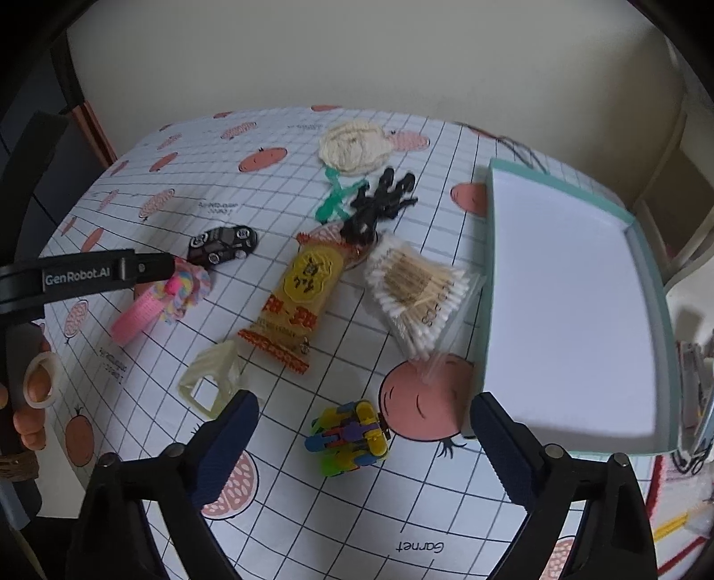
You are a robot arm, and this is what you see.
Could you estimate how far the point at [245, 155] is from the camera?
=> I'd say 33.6 cm.
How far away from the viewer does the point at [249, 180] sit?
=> I'd say 29.8 cm.
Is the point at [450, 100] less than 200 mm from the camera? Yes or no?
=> no
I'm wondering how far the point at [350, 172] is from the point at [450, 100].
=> Straight line: 30.5 cm.
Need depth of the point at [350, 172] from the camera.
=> 27.6 cm or so.
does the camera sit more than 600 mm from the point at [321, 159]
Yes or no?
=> no
